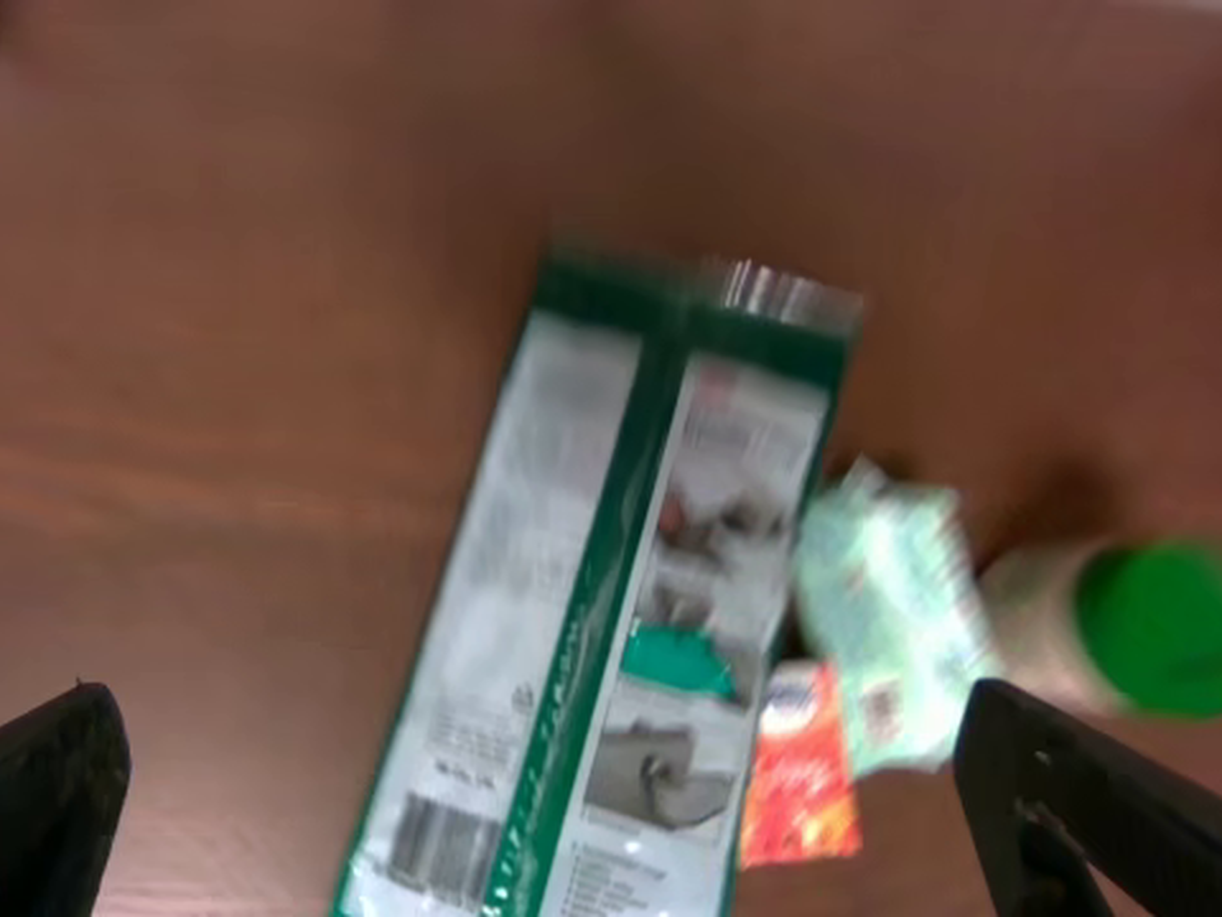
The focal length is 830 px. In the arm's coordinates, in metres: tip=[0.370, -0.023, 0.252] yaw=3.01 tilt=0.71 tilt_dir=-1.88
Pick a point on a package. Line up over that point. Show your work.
Package: at (568, 755)
Going straight down, the gripper lands at: (438, 704)
Offset right in the picture ≈ 0.049 m
Offset up in the picture ≈ -0.017 m
Picture right, in the arm's axes = (cos(yaw), sin(yaw)) = (cos(3.01), sin(3.01)) = (-0.991, 0.131)
Picture up, in the arm's axes = (-sin(yaw), cos(yaw)) = (-0.131, -0.991)
Move = offset right * picture right + offset up * picture up = 0.049 * (-0.991, 0.131) + (-0.017) * (-0.131, -0.991) = (-0.046, 0.023) m
Goal = tip + move = (0.370, -0.023) + (-0.046, 0.023) = (0.324, 0.000) m
Length of the move = sqrt((-0.046)^2 + 0.023^2) = 0.051 m
Lined up before the move (within 0.02 m)? 0.051 >= 0.02, so no
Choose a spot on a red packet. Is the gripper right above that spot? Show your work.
Red packet: at (800, 824)
Going straight down, the gripper lands at: (438, 704)
Offset right in the picture ≈ 0.146 m
Offset up in the picture ≈ -0.045 m
Picture right, in the arm's axes = (cos(yaw), sin(yaw)) = (cos(3.01), sin(3.01)) = (-0.991, 0.131)
Picture up, in the arm's axes = (-sin(yaw), cos(yaw)) = (-0.131, -0.991)
Move = offset right * picture right + offset up * picture up = 0.146 * (-0.991, 0.131) + (-0.045) * (-0.131, -0.991) = (-0.139, 0.064) m
Goal = tip + move = (0.370, -0.023) + (-0.139, 0.064) = (0.231, 0.041) m
Length of the move = sqrt((-0.139)^2 + 0.064^2) = 0.153 m
Lined up (within 0.02 m)? 0.153 >= 0.02, so no
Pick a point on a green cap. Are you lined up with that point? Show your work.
Green cap: at (1167, 597)
Going straight down, the gripper lands at: (438, 704)
Offset right in the picture ≈ 0.269 m
Offset up in the picture ≈ 0.042 m
Picture right, in the arm's axes = (cos(yaw), sin(yaw)) = (cos(3.01), sin(3.01)) = (-0.991, 0.131)
Picture up, in the arm's axes = (-sin(yaw), cos(yaw)) = (-0.131, -0.991)
Move = offset right * picture right + offset up * picture up = 0.269 * (-0.991, 0.131) + 0.042 * (-0.131, -0.991) = (-0.272, -0.006) m
Goal = tip + move = (0.370, -0.023) + (-0.272, -0.006) = (0.098, -0.029) m
Length of the move = sqrt((-0.272)^2 + (-0.006)^2) = 0.272 m
Lined up (within 0.02 m)? 0.272 >= 0.02, so no
